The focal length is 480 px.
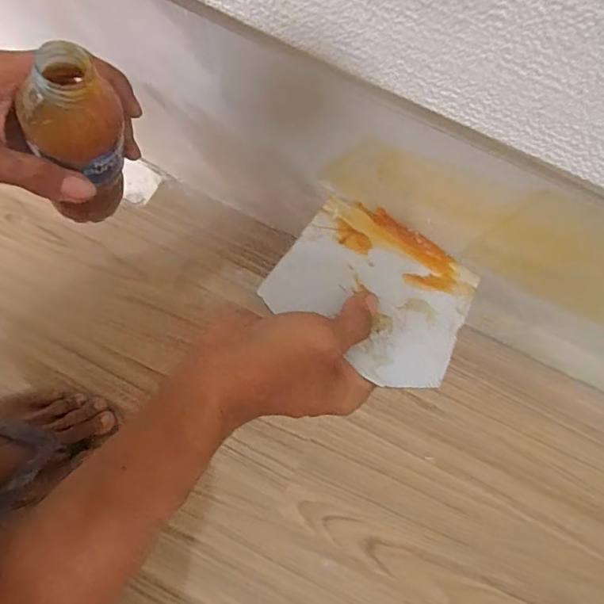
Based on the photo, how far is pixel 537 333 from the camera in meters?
0.425

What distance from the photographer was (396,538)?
0.453 meters

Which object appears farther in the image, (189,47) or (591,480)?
(591,480)

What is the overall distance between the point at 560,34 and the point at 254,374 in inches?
7.34

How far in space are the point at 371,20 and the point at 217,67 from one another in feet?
0.467

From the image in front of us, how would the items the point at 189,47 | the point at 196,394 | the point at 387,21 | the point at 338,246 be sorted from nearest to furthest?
the point at 387,21 < the point at 196,394 < the point at 189,47 < the point at 338,246

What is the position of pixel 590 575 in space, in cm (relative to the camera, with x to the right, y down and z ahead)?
(27.1, 25.6, 45.0)

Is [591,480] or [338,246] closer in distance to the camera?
[338,246]

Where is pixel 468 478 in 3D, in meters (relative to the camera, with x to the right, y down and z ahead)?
(0.161, 0.171, 0.465)

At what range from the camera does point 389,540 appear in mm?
453

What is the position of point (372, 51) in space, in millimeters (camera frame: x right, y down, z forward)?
(29, -105, 201)

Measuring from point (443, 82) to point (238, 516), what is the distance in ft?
1.341

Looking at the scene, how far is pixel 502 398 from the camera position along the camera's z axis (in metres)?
0.478

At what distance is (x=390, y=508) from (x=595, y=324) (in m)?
0.247

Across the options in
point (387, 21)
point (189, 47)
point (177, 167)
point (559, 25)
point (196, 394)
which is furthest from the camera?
point (177, 167)

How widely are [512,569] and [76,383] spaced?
1.489 ft

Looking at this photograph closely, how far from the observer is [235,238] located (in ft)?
1.666

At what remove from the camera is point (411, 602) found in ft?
1.450

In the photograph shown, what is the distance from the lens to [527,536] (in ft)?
1.496

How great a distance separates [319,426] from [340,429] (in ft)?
0.067

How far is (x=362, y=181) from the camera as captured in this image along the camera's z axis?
0.329m

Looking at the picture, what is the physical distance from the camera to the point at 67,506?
24.8 cm

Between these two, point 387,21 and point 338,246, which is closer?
point 387,21
